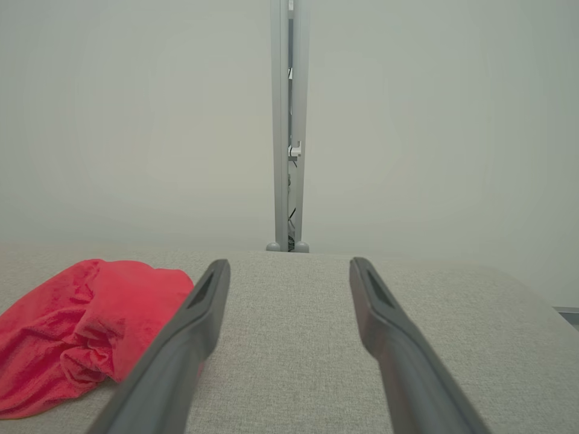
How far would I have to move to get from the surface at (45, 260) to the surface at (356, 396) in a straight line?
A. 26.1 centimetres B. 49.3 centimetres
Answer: B. 49.3 centimetres
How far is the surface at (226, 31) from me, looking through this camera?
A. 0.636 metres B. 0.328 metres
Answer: A. 0.636 metres
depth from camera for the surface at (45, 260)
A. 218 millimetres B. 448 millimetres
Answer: B. 448 millimetres
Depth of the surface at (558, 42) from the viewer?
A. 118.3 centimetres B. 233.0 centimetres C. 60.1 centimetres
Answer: C. 60.1 centimetres
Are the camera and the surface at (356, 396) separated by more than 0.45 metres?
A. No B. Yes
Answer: A. No
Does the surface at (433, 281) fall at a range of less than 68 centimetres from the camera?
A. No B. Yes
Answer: B. Yes
